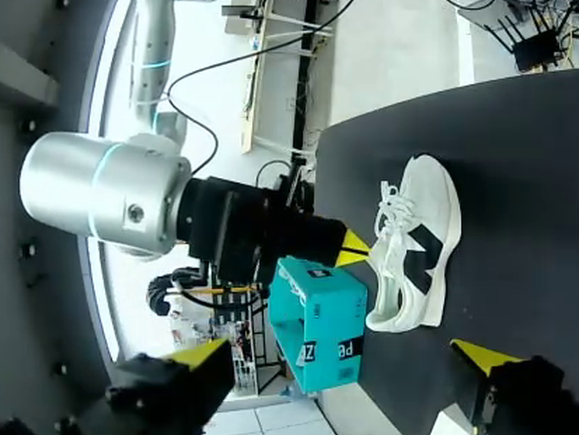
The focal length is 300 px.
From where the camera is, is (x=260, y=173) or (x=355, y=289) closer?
(x=355, y=289)

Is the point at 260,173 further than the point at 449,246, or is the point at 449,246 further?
the point at 260,173

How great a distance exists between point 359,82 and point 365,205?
196.2cm

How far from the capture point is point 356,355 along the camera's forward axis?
0.68m

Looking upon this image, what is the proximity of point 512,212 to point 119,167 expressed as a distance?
440 mm

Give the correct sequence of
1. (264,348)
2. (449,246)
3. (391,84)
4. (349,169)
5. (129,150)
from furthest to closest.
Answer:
(264,348)
(391,84)
(349,169)
(449,246)
(129,150)

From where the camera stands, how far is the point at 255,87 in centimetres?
268.2

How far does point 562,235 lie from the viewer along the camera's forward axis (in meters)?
0.22

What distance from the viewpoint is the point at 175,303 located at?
3.41 metres

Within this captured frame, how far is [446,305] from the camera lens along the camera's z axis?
0.41m

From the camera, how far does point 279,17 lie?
2664 millimetres

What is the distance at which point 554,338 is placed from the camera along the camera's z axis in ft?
0.72

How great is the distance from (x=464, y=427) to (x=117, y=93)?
12.839ft

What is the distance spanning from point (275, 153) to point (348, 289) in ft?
10.07

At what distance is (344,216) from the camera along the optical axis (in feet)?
2.57

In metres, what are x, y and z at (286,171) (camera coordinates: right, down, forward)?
(-0.041, -0.560, 3.611)

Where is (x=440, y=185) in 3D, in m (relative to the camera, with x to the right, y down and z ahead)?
(0.218, -0.049, 0.387)

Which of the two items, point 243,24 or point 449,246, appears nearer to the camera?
point 449,246

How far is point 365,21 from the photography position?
2.10 meters

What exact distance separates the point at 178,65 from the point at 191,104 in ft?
1.87

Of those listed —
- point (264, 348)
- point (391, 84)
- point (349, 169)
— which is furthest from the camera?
point (264, 348)

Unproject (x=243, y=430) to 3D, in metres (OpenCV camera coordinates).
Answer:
(-0.636, 2.366, 2.692)

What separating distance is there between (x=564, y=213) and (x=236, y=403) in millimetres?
3771
